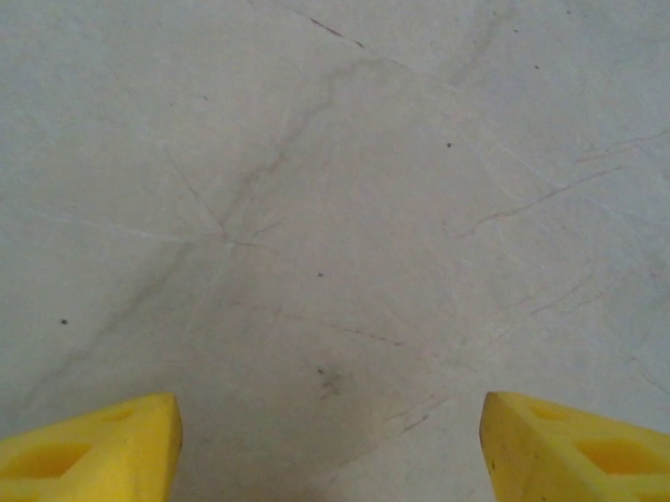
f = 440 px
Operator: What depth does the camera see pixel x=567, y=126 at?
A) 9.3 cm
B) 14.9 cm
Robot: B)
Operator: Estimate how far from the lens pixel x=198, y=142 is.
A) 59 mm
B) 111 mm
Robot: B)
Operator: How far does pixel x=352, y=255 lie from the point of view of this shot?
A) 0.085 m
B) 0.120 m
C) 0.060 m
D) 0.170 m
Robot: B)
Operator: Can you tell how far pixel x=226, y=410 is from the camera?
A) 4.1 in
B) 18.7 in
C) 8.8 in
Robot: A)
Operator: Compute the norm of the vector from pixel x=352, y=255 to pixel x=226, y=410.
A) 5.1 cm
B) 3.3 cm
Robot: A)
